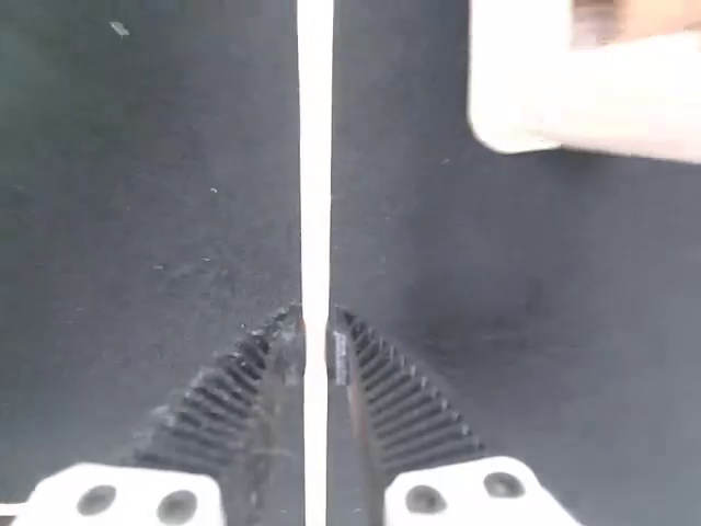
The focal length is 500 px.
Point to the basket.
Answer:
(579, 99)

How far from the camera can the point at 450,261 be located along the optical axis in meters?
0.216

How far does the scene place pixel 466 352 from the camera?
22.8cm

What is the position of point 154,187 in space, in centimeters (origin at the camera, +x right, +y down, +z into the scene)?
(-7.3, -2.6, 19.3)

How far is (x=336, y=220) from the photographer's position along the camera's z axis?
205mm

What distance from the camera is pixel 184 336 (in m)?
0.209

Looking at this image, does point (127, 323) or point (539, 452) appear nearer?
point (127, 323)

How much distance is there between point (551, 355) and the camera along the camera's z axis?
0.235 metres

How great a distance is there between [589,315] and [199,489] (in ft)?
0.684

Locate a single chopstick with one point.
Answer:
(317, 164)

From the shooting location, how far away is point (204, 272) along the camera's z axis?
0.203m

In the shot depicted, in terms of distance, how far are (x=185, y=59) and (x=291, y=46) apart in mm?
39

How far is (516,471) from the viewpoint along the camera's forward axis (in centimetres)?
7.7

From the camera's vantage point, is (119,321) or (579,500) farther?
(579,500)

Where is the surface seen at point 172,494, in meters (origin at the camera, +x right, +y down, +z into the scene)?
(-0.025, 0.035, 0.074)

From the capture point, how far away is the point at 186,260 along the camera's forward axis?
201 mm
